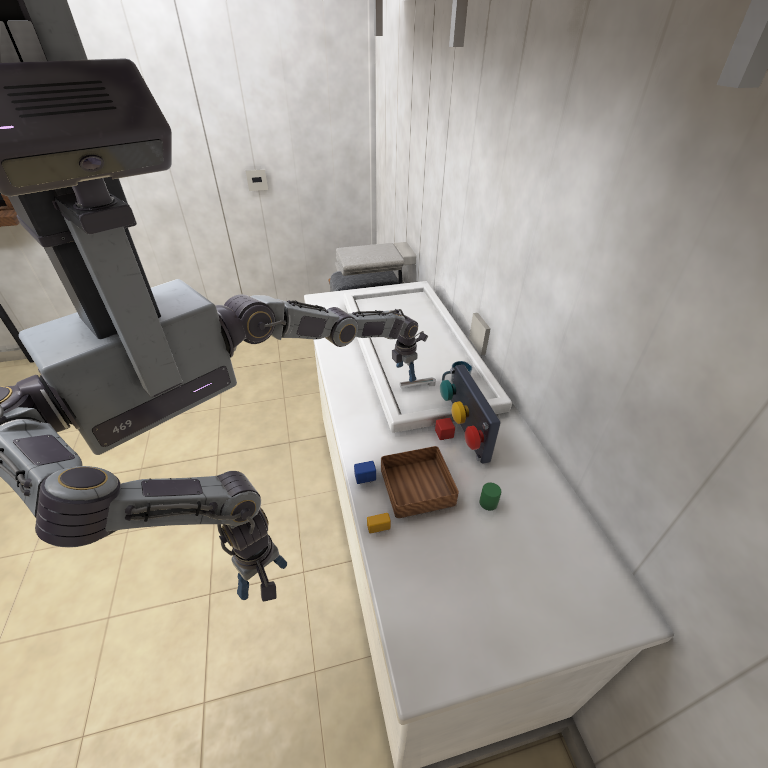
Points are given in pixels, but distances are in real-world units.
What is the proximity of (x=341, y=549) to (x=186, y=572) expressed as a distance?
0.694 meters

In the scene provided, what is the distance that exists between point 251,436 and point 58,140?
2257 millimetres

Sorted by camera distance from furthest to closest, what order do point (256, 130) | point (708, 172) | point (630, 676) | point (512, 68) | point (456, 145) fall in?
point (256, 130)
point (456, 145)
point (512, 68)
point (630, 676)
point (708, 172)

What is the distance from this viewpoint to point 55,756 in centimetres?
145.4

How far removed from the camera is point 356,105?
267.3 cm

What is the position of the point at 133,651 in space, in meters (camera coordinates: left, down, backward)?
(0.980, 1.047, -1.696)

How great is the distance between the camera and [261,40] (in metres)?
2.370

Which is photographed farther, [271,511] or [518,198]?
[271,511]

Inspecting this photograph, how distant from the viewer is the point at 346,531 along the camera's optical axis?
2.037 m

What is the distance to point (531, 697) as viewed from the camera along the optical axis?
43.77 inches

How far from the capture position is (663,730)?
1053 millimetres

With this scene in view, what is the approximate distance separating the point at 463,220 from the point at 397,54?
1.123 m

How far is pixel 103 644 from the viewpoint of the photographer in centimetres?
171.4

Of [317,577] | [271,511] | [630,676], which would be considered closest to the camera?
[630,676]

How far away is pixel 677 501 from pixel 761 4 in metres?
0.815

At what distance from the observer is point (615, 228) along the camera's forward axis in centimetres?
95.5

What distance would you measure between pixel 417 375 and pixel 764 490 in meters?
1.048

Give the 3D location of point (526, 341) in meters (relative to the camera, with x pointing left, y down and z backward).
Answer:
(-0.458, -0.137, -1.392)

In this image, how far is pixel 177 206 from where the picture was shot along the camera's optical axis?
2781 millimetres

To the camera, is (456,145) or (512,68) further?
(456,145)

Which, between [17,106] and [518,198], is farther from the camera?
[518,198]

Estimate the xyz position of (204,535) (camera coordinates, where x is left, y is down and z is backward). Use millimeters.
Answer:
(860, 726, -2076)

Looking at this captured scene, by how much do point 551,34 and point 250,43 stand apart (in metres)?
2.005
